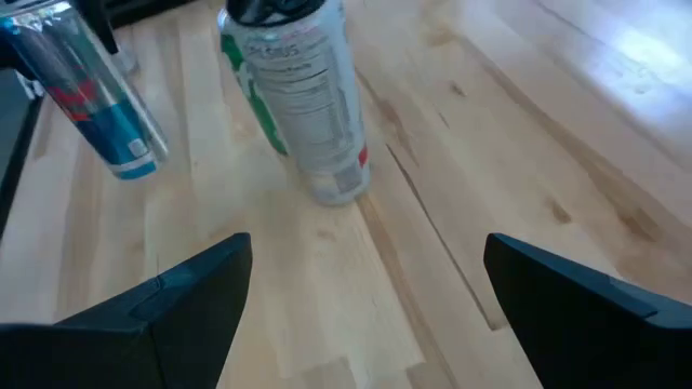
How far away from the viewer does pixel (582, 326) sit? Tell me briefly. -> 7.1cm.
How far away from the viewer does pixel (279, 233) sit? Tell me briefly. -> 27.6cm.
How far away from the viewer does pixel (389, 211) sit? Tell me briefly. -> 26.9cm.
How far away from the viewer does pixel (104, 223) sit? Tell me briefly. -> 31.4cm.
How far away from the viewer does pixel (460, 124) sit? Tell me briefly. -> 30.2cm.
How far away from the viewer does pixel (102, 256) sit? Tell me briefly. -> 29.4cm.
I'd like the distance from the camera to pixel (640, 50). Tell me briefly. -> It's 31.1cm away.
